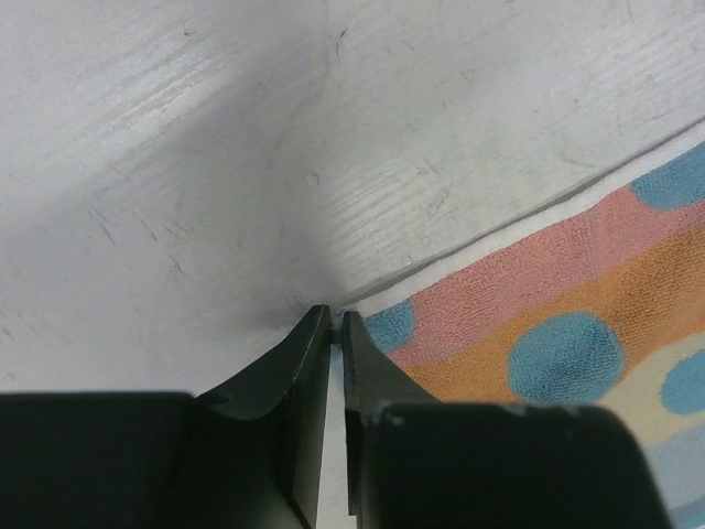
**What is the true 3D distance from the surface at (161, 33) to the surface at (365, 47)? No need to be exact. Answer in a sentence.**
In the real scene, the surface at (161, 33) and the surface at (365, 47) are separated by 5 cm, point to point.

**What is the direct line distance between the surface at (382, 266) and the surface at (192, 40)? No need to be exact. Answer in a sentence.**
The Euclidean distance from the surface at (382, 266) to the surface at (192, 40) measures 9 cm.

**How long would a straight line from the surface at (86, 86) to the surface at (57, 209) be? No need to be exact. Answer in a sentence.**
The estimated distance from the surface at (57, 209) to the surface at (86, 86) is 4 cm.

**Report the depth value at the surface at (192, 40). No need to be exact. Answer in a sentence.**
The distance from the camera to the surface at (192, 40) comes out to 11 cm.

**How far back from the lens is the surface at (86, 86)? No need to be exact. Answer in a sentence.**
From the look of it, the surface at (86, 86) is 11 cm from the camera.

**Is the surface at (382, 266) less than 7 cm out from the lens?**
No.

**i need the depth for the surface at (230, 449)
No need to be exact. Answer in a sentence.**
Measured from the camera, the surface at (230, 449) is 5 cm away.

